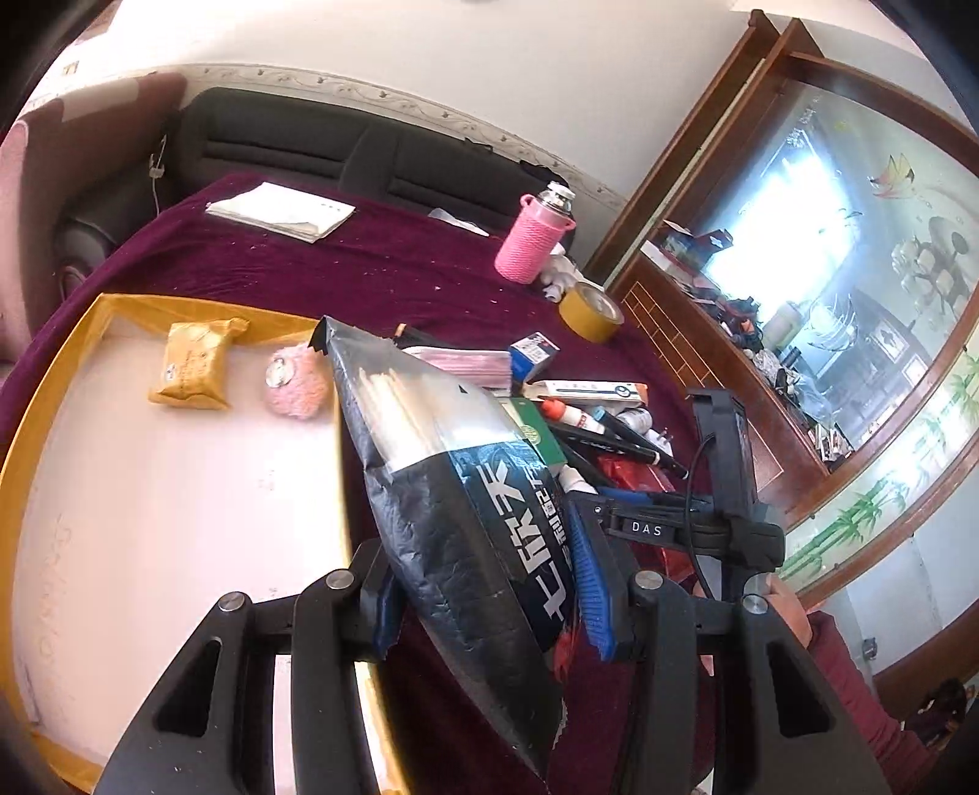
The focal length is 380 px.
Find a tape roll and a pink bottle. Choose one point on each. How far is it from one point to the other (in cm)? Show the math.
Tape roll: at (591, 312), depth ~ 57.1 cm
Pink bottle: at (533, 236), depth ~ 55.4 cm
Difference in the image plane ~ 15.5 cm
Depth difference = 57.1 - 55.4 = 1.7 cm
Distance = sqrt(difference in the image plane**2 + depth difference**2) = sqrt(15.5**2 + 1.7**2) = 15.6 cm
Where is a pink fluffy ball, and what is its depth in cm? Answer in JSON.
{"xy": [297, 383], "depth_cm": 23.5}
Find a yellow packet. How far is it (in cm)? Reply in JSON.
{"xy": [193, 364], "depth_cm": 18.9}
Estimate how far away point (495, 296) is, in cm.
53.9
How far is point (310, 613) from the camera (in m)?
0.063
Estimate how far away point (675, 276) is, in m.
1.256
